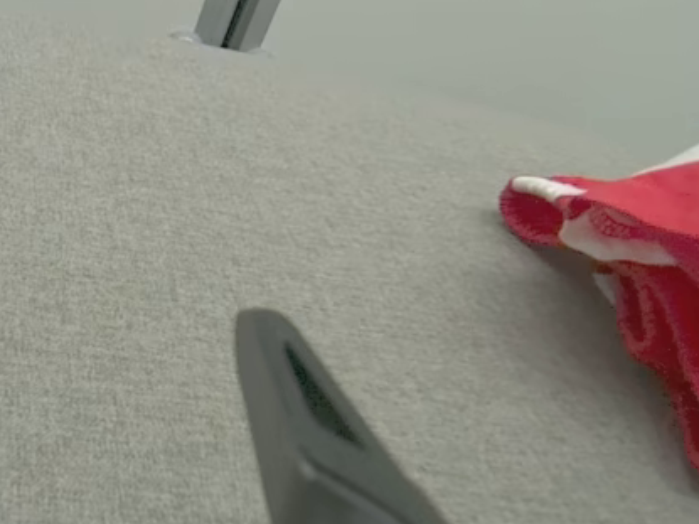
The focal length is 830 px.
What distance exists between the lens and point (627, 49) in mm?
915

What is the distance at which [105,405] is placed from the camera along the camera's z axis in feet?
0.60

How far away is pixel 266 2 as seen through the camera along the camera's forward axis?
0.76 meters

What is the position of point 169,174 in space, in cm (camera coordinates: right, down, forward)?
(-6.0, -3.0, 27.7)

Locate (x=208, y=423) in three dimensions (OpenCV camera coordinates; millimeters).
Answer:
(-32, 38, 194)

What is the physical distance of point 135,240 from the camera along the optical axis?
0.24 metres

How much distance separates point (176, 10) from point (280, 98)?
16.30 inches

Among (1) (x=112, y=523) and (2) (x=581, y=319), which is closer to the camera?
(1) (x=112, y=523)

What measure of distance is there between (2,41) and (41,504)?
9.10 inches

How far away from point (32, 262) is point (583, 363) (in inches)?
6.76

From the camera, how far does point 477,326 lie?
27.4 cm

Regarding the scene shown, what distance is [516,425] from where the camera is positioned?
0.801 feet

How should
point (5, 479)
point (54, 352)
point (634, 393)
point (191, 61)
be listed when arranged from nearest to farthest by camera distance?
point (5, 479) < point (54, 352) < point (634, 393) < point (191, 61)

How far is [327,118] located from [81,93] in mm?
112

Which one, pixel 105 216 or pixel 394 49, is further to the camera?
pixel 394 49

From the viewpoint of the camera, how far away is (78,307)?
0.20 meters

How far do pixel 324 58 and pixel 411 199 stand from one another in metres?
0.51

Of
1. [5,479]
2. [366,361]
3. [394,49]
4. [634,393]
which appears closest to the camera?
[5,479]

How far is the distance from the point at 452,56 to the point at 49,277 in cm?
70.1

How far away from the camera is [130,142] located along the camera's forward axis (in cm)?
28.6

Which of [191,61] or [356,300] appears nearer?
[356,300]

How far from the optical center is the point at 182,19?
73.8 cm

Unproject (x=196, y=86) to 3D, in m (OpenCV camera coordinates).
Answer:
(-0.063, -0.075, 0.350)
